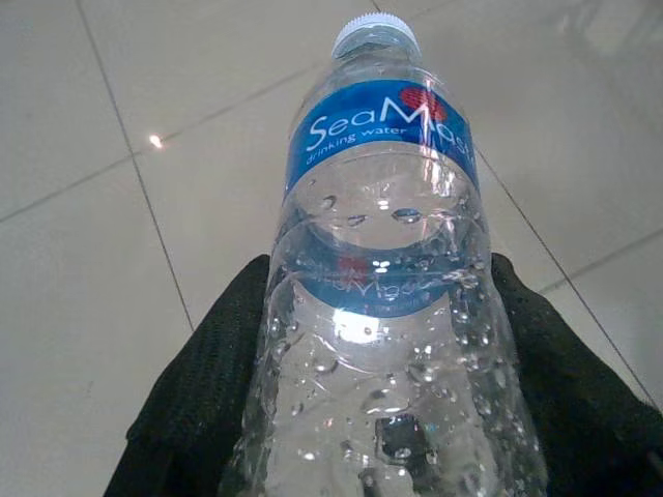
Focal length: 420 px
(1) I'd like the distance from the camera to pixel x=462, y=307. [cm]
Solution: 7.5
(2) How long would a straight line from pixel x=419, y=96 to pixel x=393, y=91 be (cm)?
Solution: 0.6
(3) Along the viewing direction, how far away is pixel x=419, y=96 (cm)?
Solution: 10.0
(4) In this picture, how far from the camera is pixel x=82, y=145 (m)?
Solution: 0.872
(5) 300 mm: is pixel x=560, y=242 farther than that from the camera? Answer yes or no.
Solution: yes
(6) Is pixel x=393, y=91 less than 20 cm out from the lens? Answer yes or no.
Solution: yes
